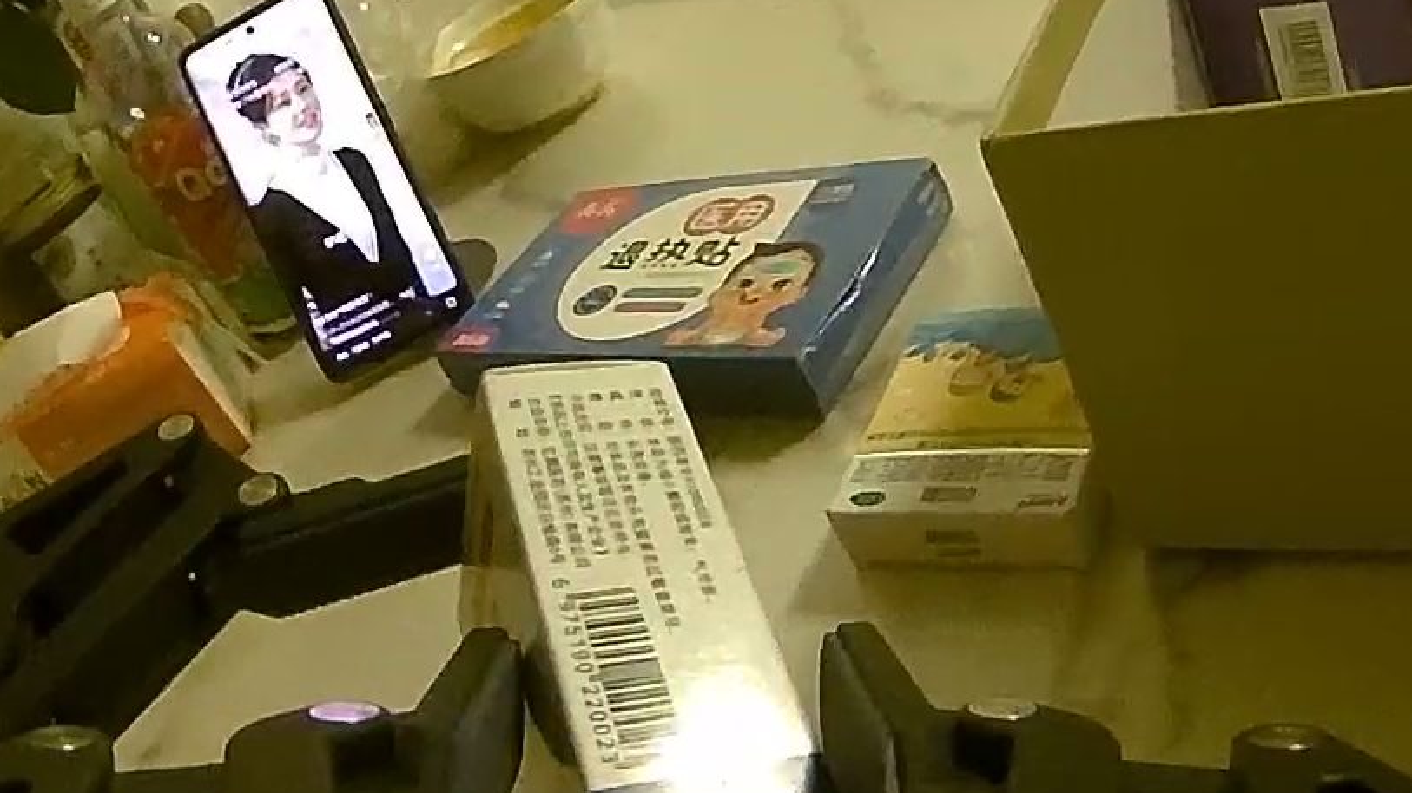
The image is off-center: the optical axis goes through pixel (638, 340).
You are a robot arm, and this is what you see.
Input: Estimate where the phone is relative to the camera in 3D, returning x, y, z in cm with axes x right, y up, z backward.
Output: (-14.8, 6.9, -53.8)
